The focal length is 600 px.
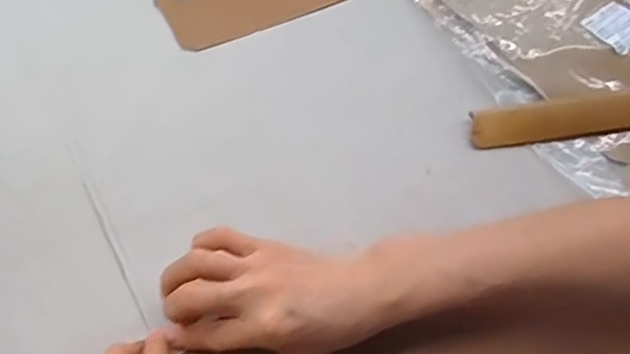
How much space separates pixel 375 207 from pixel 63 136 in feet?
0.784

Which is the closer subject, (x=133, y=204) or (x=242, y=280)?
(x=242, y=280)

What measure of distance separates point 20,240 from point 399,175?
0.902ft

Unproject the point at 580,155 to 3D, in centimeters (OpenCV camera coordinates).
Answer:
(20.5, -1.6, 47.8)

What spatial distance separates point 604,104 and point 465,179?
0.132 metres

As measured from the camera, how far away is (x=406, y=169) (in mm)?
455

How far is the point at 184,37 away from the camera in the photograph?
486 mm

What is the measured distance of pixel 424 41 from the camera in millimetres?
496

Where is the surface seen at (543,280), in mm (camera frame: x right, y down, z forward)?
(134, 62, 360)

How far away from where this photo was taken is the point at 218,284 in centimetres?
35.4

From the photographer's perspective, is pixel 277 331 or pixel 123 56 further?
pixel 123 56

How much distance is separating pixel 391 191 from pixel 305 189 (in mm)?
65

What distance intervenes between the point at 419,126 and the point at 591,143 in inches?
5.37

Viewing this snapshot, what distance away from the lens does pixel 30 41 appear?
0.472m

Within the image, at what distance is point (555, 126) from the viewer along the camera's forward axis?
482mm

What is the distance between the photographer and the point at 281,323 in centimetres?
34.3

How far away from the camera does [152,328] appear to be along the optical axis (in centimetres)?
39.0

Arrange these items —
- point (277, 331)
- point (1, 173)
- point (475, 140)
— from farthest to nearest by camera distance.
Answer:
point (475, 140) > point (1, 173) > point (277, 331)

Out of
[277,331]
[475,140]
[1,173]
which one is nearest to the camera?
[277,331]

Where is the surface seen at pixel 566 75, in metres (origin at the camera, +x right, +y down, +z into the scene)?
(0.200, -0.081, 0.494)

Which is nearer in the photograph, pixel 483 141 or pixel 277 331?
pixel 277 331

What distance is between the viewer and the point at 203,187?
434mm

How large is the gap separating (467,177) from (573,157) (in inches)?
3.44
